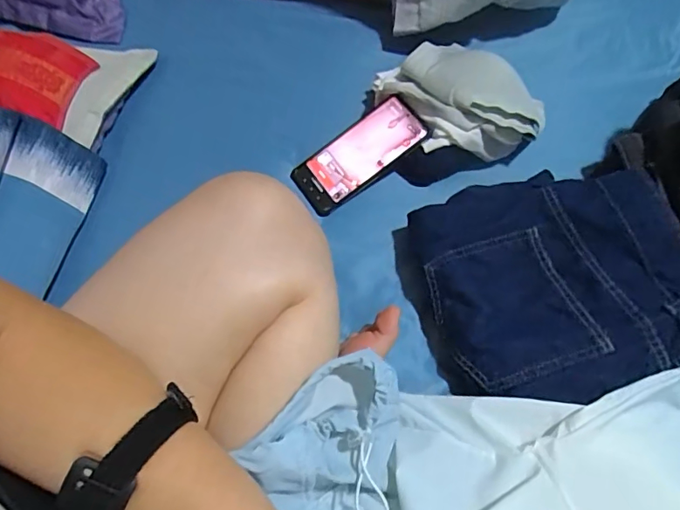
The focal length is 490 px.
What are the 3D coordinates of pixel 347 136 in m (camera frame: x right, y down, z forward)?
(0.010, -0.151, 0.625)

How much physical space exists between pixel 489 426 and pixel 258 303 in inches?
9.53

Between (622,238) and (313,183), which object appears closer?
(622,238)

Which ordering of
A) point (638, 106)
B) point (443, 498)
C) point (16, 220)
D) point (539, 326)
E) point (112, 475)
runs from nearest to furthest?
point (112, 475)
point (443, 498)
point (539, 326)
point (16, 220)
point (638, 106)

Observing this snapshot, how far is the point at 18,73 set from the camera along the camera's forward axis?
591mm

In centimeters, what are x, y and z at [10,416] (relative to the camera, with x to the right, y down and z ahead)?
(-17.9, 8.8, 27.1)

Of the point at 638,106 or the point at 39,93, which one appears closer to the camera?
the point at 39,93

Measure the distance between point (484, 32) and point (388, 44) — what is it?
0.469 ft

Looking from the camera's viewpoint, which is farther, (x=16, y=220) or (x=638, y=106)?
(x=638, y=106)

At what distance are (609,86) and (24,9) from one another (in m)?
0.856

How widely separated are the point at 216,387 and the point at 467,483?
0.705 ft

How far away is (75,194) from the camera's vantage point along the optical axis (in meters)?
0.573

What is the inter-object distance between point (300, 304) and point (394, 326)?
0.146m

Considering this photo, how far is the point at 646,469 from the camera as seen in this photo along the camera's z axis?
40.5cm

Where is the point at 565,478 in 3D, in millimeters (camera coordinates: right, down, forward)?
(182, 180, 392)

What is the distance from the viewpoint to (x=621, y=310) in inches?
18.08

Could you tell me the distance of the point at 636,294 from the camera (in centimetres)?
46.0

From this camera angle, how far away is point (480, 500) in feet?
1.251

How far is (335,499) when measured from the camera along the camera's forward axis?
15.00 inches

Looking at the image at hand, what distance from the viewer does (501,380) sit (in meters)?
0.451

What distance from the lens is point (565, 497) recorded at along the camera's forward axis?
0.386 meters

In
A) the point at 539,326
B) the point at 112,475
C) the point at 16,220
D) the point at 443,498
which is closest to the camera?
the point at 112,475

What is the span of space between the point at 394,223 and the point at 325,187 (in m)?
0.098
